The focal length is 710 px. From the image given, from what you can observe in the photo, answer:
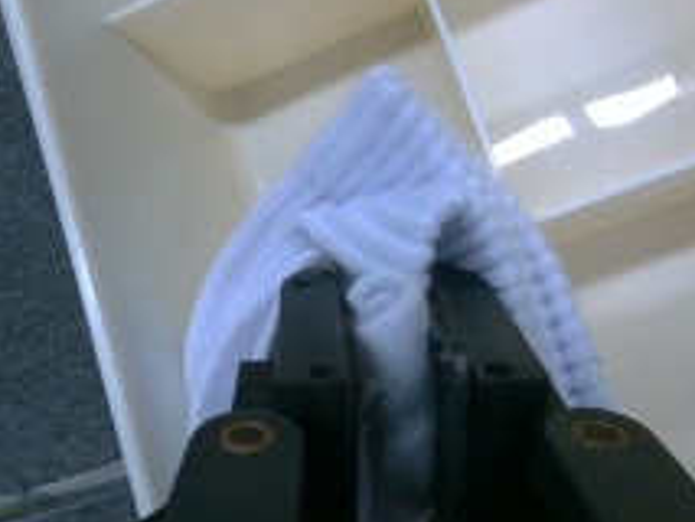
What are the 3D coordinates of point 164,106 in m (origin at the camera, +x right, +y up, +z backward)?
(-0.038, 0.033, -0.148)

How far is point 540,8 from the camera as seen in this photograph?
0.532 ft

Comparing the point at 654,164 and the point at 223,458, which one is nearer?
the point at 223,458

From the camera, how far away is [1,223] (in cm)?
91.0

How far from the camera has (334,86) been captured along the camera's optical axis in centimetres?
17.1

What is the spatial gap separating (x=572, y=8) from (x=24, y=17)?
0.376 feet

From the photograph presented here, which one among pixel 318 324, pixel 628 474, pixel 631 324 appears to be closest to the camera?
pixel 628 474

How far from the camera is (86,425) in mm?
862

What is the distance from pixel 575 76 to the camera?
0.522ft

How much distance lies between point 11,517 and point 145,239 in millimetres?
917

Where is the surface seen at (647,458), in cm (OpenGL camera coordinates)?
(2.8, -1.9, -6.7)

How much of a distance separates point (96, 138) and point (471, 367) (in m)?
0.074

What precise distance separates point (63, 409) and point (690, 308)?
85.6 centimetres

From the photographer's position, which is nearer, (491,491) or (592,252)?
(491,491)

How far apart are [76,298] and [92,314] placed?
838 millimetres

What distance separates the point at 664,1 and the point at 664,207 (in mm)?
45

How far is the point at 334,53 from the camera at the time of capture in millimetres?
171

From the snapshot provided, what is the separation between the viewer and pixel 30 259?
0.896 m

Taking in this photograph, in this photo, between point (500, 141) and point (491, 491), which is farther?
point (500, 141)

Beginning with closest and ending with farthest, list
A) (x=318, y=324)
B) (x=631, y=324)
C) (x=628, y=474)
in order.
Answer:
1. (x=628, y=474)
2. (x=318, y=324)
3. (x=631, y=324)

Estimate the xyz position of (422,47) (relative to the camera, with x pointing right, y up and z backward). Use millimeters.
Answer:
(17, 50, -167)

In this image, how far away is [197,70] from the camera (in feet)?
0.531

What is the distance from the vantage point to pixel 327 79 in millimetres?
171
